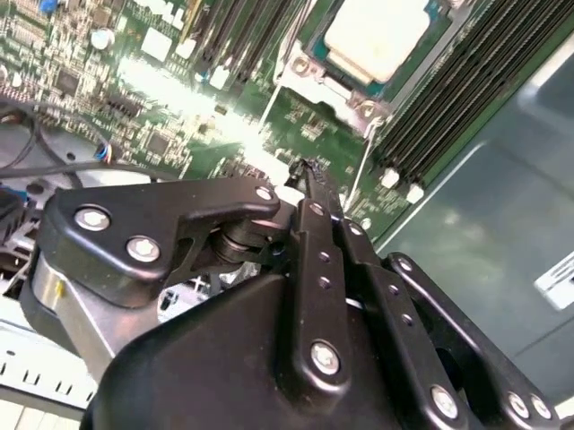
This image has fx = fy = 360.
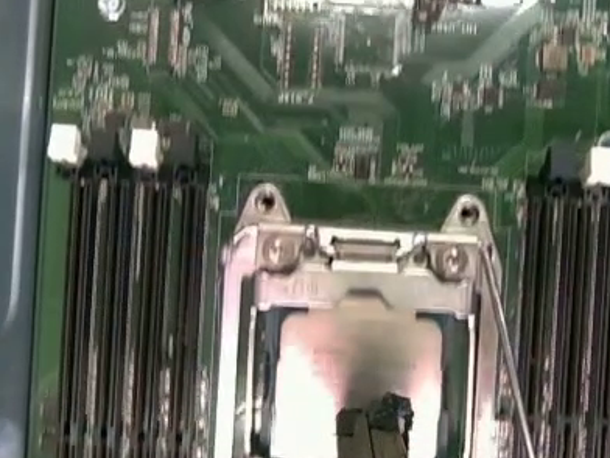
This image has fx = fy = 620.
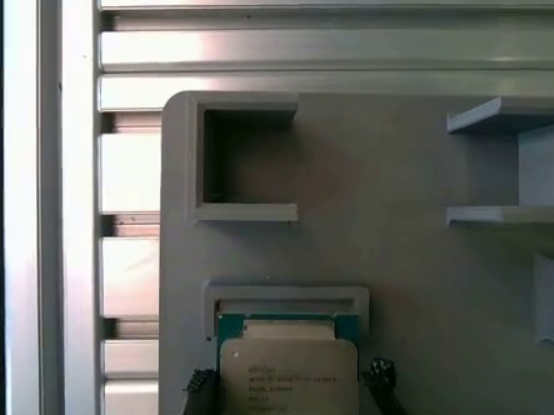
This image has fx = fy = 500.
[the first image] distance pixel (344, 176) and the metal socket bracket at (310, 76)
Best guess: 6.9 cm.

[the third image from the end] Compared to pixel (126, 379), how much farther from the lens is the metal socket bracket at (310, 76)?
Close to 14.4 cm.

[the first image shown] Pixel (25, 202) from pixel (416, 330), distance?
Straight line: 20.1 cm.

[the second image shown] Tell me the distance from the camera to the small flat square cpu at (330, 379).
Approximately 16.6 cm.

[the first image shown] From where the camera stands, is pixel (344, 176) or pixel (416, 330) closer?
That would be pixel (416, 330).

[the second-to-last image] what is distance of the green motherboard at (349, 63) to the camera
16.9 cm or so.

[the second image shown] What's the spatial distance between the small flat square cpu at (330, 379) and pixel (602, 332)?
About 7.5 cm.

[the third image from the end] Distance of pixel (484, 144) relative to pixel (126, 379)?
Looks like 22.4 cm.

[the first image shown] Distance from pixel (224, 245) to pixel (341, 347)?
Looks like 5.9 cm.

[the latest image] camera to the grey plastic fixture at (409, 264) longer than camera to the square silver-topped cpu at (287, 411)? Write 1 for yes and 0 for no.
1

